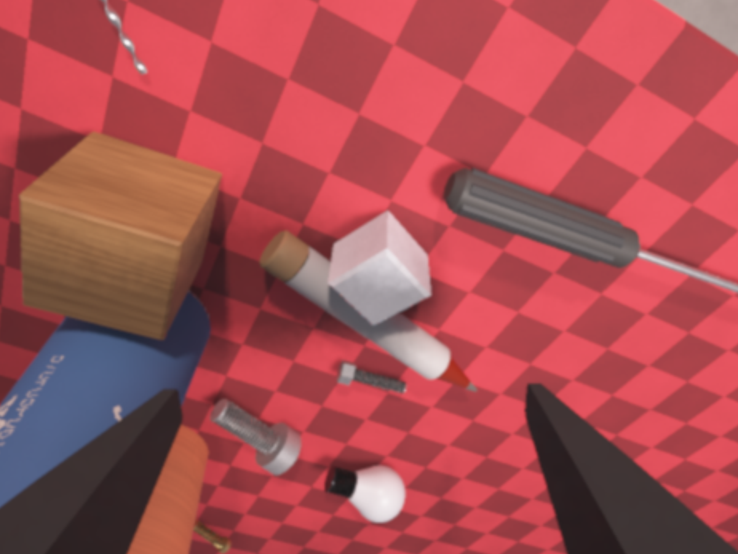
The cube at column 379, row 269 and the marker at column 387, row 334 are 1.7 inches apart.
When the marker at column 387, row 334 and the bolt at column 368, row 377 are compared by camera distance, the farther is the bolt.
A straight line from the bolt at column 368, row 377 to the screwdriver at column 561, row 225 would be 4.6 inches long.
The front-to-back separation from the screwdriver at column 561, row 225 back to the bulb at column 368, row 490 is 4.3 inches.
